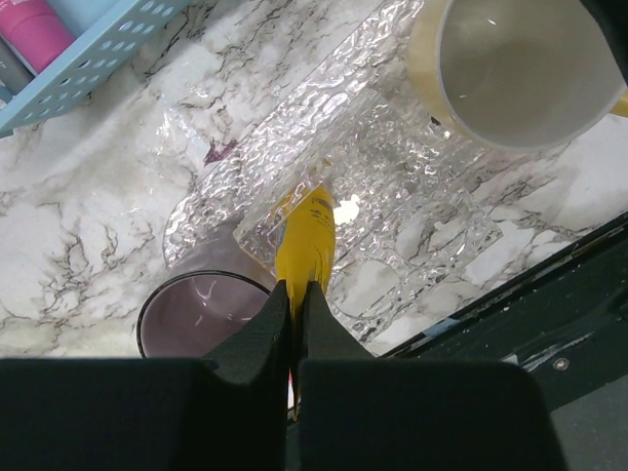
1. Checking: how far is the mauve cup seen at (202, 312) from pixel (502, 260)? Report lengths in m.
0.228 m.
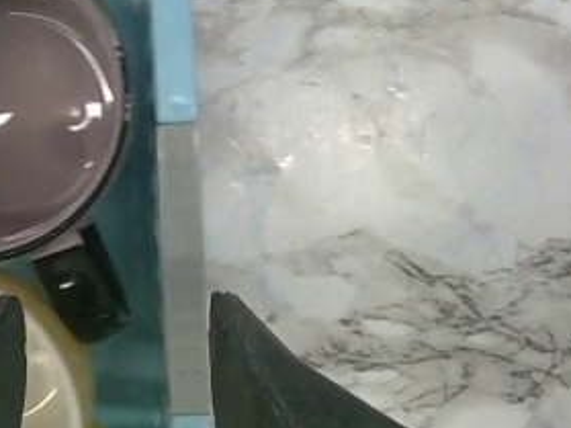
2. Checking: how far is pixel (134, 39) from pixel (410, 80)? Report lengths in m.
0.102 m.
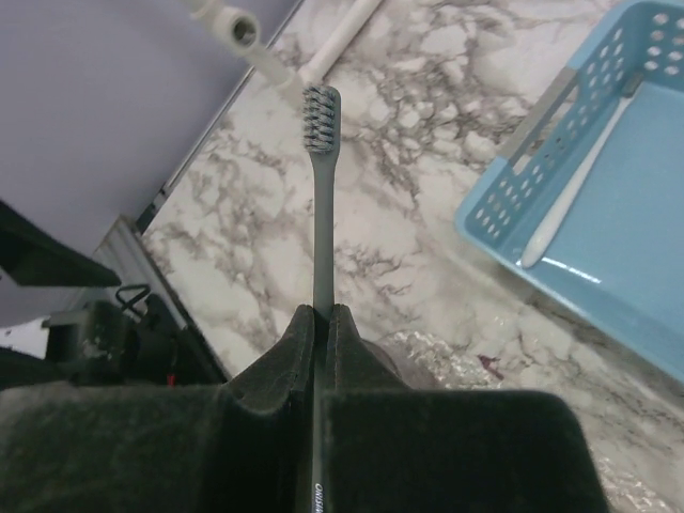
3. Checking: how far is the white toothbrush seen at (572, 198) from the brush seen at (322, 192)? Report lengths in m.
0.291 m.
